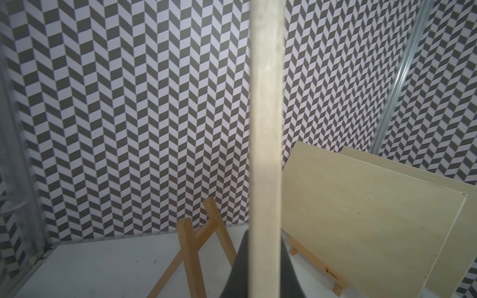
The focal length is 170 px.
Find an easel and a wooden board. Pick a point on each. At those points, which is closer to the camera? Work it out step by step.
Easel: at (192, 240), depth: about 29.3 cm
Wooden board: at (371, 218), depth: about 43.1 cm
Compare the depths: 29.3 < 43.1
Closer to the camera: easel
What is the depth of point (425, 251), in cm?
35.6
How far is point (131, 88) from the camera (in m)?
0.449
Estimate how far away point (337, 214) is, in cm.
48.4
